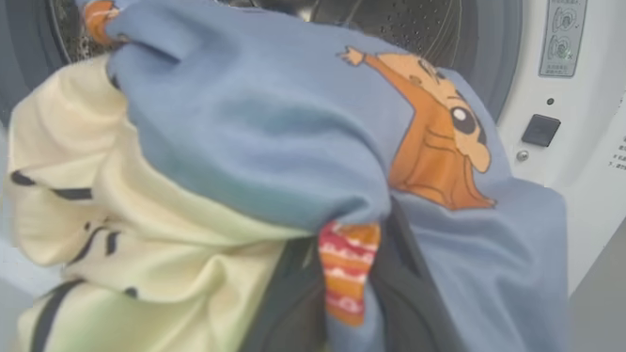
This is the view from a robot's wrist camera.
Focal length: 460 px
<question>Give the depth of the point at (326,299) relative to the camera. (Unit: cm) Number only.</question>
<answer>7.6</answer>
<question>Give the depth of the point at (370,157) relative to the camera. (Unit: cm) Number only.</question>
<answer>8.1</answer>
<question>Give the depth of the point at (6,263) relative to the camera. (Unit: cm) Number only.</question>
<answer>35.2</answer>
<question>Give the depth of the point at (138,256) relative to the camera. (Unit: cm) Number only.</question>
<answer>8.6</answer>
<question>Give the depth of the point at (384,249) relative to the camera. (Unit: cm) Number only.</question>
<answer>8.1</answer>
<question>Give the depth of the point at (432,180) relative to the camera. (Unit: cm) Number only.</question>
<answer>9.6</answer>
<question>Say the depth of the point at (418,167). (Unit: cm) Number only.</question>
<answer>9.5</answer>
<question>distance from the point at (138,256) to the point at (418,167)? (Unit: cm) Number only.</question>
<answer>5.5</answer>
